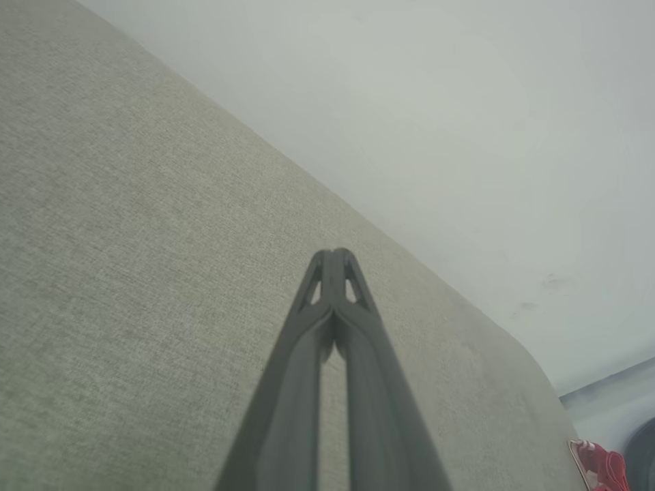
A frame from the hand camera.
Pixel (x=74, y=339) lies at roughly 6.4 inches from the camera.
Pixel (x=31, y=67) lies at roughly 9.6 inches from the camera.
Pixel (x=643, y=408) lies at roughly 34.2 inches from the camera.
Pixel (x=403, y=86) lies at roughly 22.1 inches from the camera.
Pixel (x=286, y=280) lies at roughly 10.8 inches from the camera.
Pixel (x=282, y=274) lies at roughly 10.8 inches from the camera.
The distance from the camera to pixel (x=89, y=285) is 7.1 inches.
Measured point to point, pixel (x=282, y=274) and pixel (x=74, y=339) are 5.5 inches apart.
